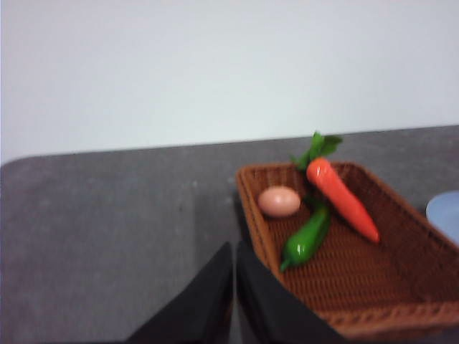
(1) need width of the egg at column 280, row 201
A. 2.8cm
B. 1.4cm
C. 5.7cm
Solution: C. 5.7cm
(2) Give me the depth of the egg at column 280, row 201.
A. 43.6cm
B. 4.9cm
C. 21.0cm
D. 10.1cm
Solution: A. 43.6cm
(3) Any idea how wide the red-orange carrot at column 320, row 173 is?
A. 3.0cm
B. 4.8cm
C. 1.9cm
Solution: A. 3.0cm
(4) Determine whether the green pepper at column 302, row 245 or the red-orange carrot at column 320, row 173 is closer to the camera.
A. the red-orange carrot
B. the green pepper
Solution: B. the green pepper
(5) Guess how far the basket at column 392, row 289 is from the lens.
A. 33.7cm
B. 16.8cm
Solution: A. 33.7cm
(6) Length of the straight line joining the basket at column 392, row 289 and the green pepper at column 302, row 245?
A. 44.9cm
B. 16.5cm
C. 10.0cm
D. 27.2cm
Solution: C. 10.0cm
